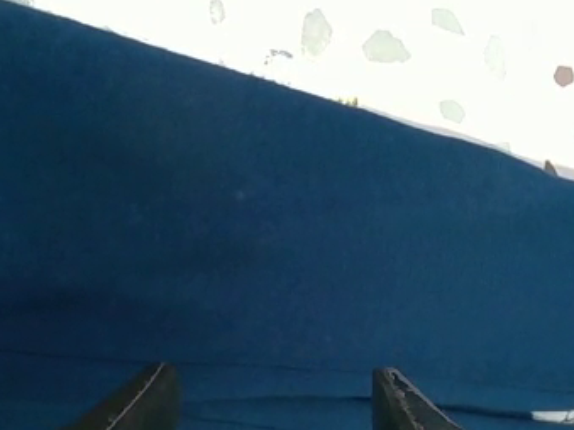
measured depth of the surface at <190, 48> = 18 cm
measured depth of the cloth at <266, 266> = 20 cm
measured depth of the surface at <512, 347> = 25 cm
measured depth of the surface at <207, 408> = 20 cm
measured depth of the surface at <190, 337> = 19 cm
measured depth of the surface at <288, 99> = 19 cm
